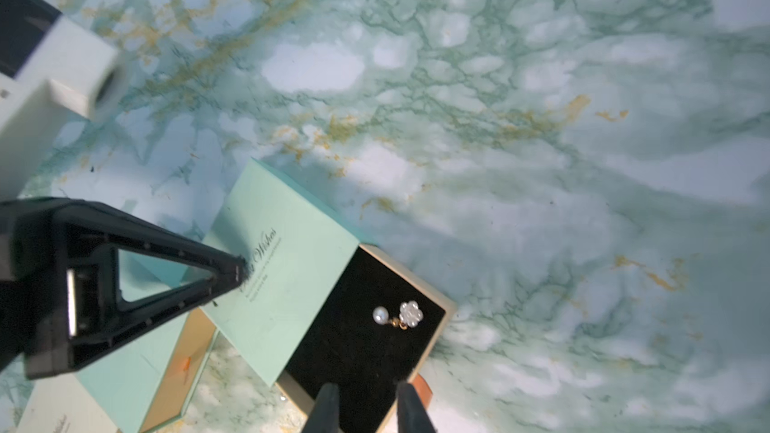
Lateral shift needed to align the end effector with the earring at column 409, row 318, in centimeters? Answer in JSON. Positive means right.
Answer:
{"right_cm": 2.5}
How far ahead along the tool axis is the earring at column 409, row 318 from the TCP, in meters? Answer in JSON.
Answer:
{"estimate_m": 0.054}
